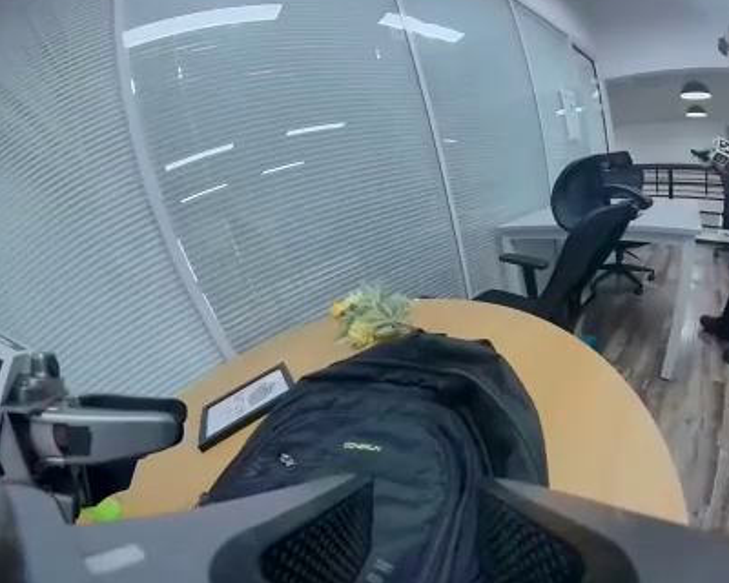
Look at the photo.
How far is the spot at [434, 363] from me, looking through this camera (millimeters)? 305 mm from the camera.
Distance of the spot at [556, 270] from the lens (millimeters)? 542 mm, roughly.
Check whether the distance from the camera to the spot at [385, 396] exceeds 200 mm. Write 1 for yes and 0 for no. 1
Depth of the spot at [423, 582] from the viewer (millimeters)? It's 112 mm away.
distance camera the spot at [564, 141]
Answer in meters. It's about 1.795 m away.
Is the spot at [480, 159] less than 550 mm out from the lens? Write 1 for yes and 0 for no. 0
